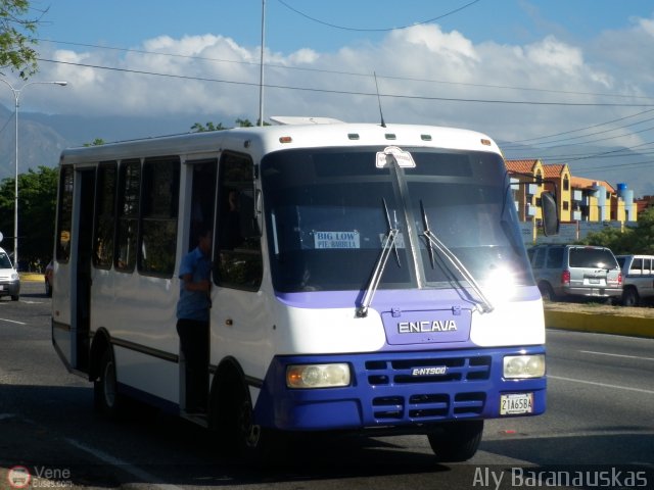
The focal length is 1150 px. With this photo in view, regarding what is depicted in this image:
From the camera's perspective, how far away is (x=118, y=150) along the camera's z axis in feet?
37.7

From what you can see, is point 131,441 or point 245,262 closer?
point 245,262

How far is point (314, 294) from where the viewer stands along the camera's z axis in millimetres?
7891

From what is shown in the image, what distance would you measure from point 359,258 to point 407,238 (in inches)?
16.1

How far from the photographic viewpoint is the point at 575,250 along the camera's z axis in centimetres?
3200

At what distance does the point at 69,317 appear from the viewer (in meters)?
12.4

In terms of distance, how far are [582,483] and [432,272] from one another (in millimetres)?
1810

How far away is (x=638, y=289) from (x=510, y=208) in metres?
25.8

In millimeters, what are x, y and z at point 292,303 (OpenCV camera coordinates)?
(-232, 398, 7805)

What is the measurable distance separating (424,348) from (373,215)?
3.54 ft

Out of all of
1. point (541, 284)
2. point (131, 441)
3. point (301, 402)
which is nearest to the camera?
point (301, 402)

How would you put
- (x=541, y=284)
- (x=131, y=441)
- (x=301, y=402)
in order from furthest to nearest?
(x=541, y=284), (x=131, y=441), (x=301, y=402)

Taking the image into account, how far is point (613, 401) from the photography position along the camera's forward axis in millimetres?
12320

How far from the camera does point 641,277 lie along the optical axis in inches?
1321

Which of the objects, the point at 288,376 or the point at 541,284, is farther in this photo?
the point at 541,284

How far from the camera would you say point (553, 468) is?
866cm

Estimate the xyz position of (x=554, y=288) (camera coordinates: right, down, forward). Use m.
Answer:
(6.36, 1.21, 32.22)

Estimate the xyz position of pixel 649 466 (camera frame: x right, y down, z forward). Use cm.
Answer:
(243, 167, 868)

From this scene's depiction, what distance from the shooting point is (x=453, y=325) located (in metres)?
7.96

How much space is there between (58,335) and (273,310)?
575cm

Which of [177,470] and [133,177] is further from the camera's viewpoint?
[133,177]

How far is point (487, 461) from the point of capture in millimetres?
8992

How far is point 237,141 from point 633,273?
2788cm
